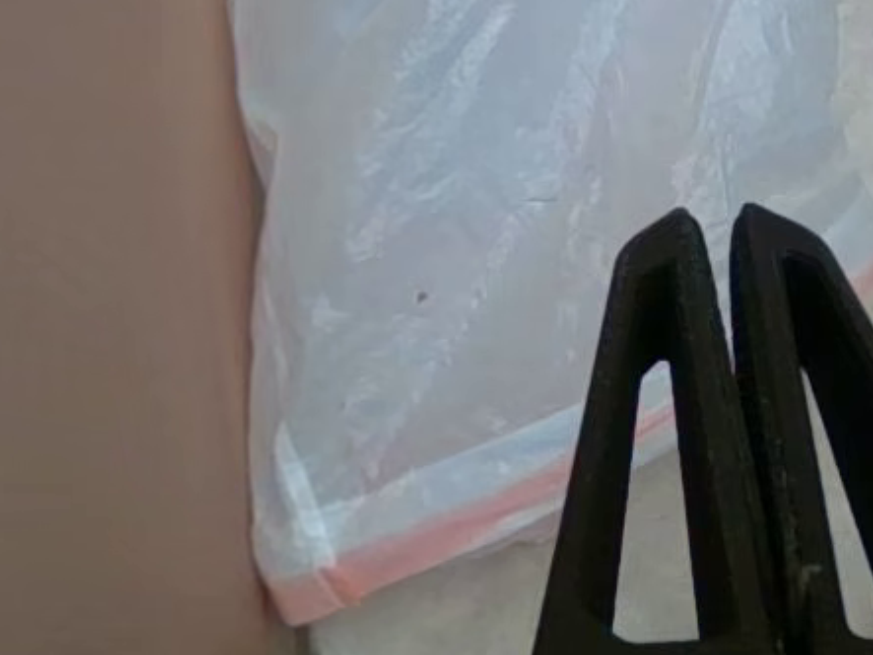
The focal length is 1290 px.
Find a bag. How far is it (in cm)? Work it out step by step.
Pixel: (538, 58)
Edge pixels: (252, 151), (834, 118)
Size in the image = √((834 - 252)² + (151 - 118)²) = 583 px
Real size ≈ 27.0 cm
Distance from the camera = focal length × real size / size in the image = 1290 × 27.0 / 583 = 59.7 cm
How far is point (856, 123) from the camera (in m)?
0.725
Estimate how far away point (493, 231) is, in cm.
58.0
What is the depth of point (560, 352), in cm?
58.0
